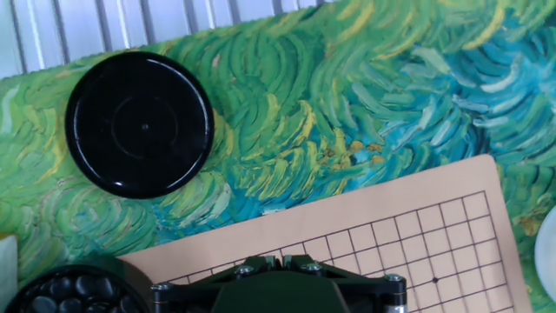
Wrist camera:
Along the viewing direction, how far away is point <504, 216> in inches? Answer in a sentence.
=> Point <504, 216> lies at roughly 15 in from the camera.
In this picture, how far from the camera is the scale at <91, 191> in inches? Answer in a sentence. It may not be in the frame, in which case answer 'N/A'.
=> N/A
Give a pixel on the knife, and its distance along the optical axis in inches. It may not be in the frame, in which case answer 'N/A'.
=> N/A
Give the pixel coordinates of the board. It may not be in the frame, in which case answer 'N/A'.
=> <417, 216>
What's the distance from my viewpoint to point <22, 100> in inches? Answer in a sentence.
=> Looking through the camera, point <22, 100> is about 14 in away.
